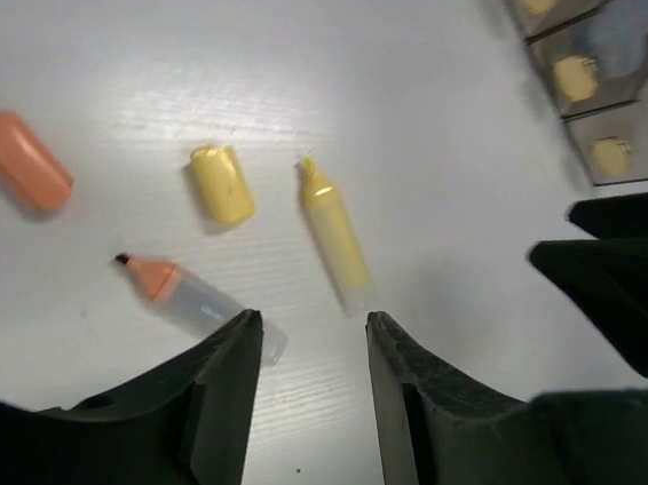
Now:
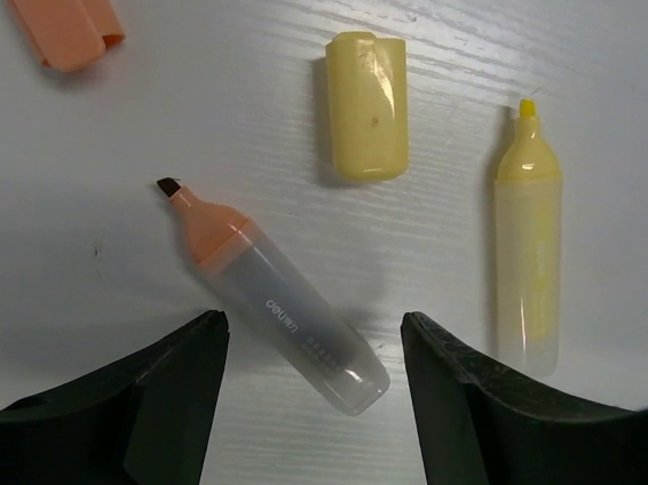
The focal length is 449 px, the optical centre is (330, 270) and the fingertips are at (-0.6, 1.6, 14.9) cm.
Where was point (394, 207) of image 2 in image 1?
[255, 235]
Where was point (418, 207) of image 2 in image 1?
[268, 231]
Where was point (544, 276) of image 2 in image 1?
[350, 248]
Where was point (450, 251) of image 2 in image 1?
[295, 251]
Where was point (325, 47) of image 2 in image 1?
[190, 159]
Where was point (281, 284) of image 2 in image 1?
[207, 296]
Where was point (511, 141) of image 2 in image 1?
[306, 181]
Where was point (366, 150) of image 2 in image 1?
[231, 206]
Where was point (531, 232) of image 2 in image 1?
[334, 226]
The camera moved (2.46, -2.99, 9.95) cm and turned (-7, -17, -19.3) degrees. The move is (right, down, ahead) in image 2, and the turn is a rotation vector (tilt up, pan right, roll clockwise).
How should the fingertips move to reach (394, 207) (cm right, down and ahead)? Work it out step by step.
Same point in image 1: (255, 235)
Lens distortion: small
Corrected for the turn = (255, 235) rotated by (7, 17, 19.3) degrees = (412, 179)
Parallax in y = 179 - 207 = -28 px
Pixels from centre = 179 - 270 = -91 px
Depth = (focal length * move down - pixels from centre * move ahead) / parallax = (449 * (-2.99) - (-91) * 9.95) / (-28) = (-1342.51 - (-905.45)) / (-28) = -437.06 / (-28) = 15.6 cm
Right of the camera = (x - centre x) * depth / focal length = (394 - 330) * 15.6 / 449 = 2.2 cm
Down from the camera = (y - centre y) * depth / focal length = (207 - 270) * 15.6 / 449 = -2.2 cm
From the fingertips = (right, down, depth) - fingertips = (2.2, -2.2, 15.6) - (-0.6, 1.6, 14.9) = (2.8, -3.8, 0.7) cm
Is that point where the fingertips would close? no
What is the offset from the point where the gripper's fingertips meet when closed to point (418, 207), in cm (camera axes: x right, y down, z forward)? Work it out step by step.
Same point in image 1: (268, 231)
Lens distortion: small
Corrected for the turn = (268, 231) rotated by (7, 17, 19.3) degrees = (426, 179)
Parallax in y = 179 - 207 = -28 px
Pixels from centre = 179 - 270 = -91 px
Depth = (focal length * move down - pixels from centre * move ahead) / parallax = (449 * (-2.99) - (-91) * 9.95) / (-28) = (-1342.51 - (-905.45)) / (-28) = -437.06 / (-28) = 15.6 cm
Right of the camera = (x - centre x) * depth / focal length = (418 - 330) * 15.6 / 449 = 3.1 cm
Down from the camera = (y - centre y) * depth / focal length = (207 - 270) * 15.6 / 449 = -2.2 cm
From the fingertips = (right, down, depth) - fingertips = (3.1, -2.2, 15.6) - (-0.6, 1.6, 14.9) = (3.7, -3.8, 0.7) cm
Is that point where the fingertips would close? no
